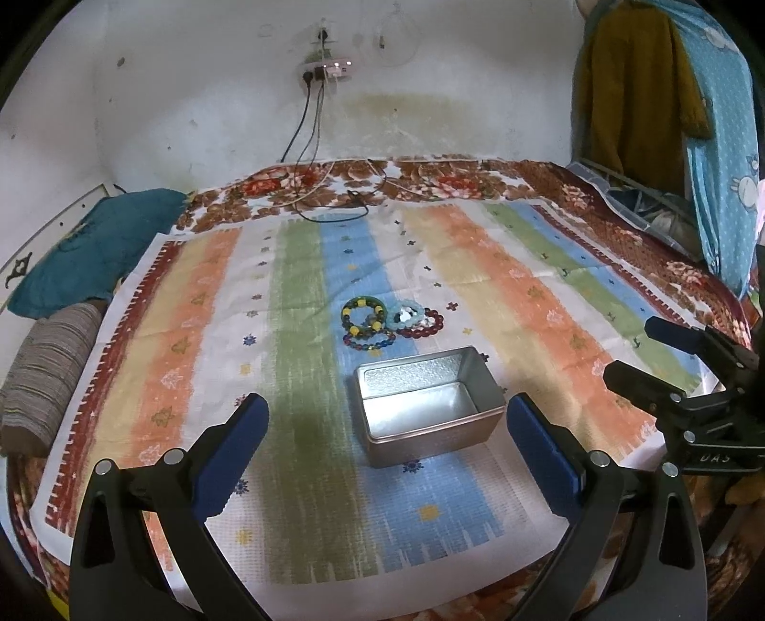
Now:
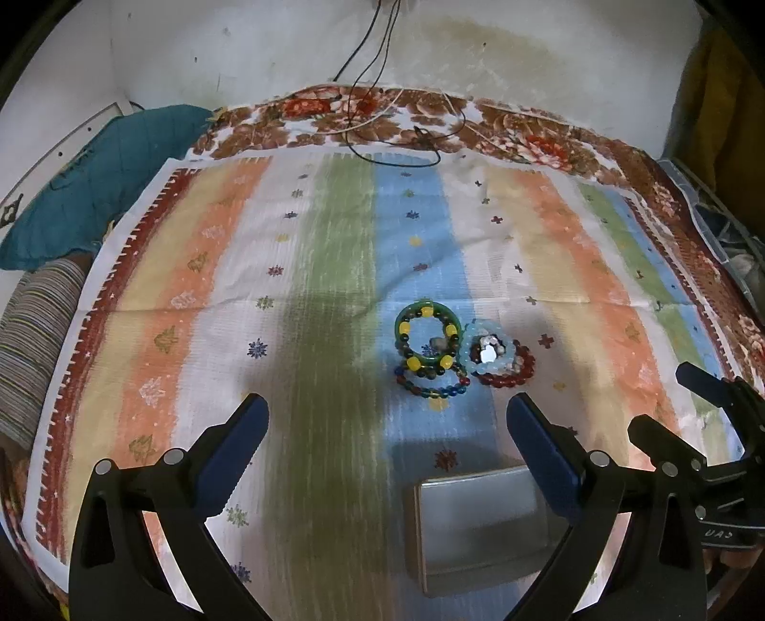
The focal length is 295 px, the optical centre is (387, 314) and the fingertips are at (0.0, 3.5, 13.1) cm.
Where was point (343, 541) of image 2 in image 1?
[318, 444]
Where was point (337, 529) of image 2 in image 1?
[313, 435]
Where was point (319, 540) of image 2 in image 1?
[299, 445]
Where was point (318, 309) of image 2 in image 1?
[289, 313]
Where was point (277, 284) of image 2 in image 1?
[259, 304]
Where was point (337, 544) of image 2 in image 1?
[313, 447]
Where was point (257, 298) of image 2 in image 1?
[246, 312]
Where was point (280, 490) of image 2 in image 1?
[270, 415]
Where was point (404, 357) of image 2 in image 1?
[348, 329]
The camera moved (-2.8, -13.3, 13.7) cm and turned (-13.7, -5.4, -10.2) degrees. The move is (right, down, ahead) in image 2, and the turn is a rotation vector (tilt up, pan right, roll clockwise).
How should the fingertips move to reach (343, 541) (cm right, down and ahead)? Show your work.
Match in image 1: (318, 444)
Lens distortion: too large to triangulate
Depth ≈ 18.8 cm
Right of the camera ≈ -3.7 cm
Down from the camera ≈ 18.8 cm
Offset = (right, down, depth) − fingertips = (-3.7, 18.8, 18.8) − (0.0, 3.5, 13.1) = (-3.7, 15.3, 5.7) cm
Would the fingertips close on that exact spot? no
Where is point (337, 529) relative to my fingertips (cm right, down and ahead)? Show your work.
Match in image 1: (313, 435)
Lens distortion: too large to triangulate
Depth ≈ 19.4 cm
Right of the camera ≈ -4.1 cm
Down from the camera ≈ 17.8 cm
Offset = (right, down, depth) − fingertips = (-4.1, 17.8, 19.4) − (0.0, 3.5, 13.1) = (-4.1, 14.3, 6.3) cm
Would the fingertips close on that exact spot? no
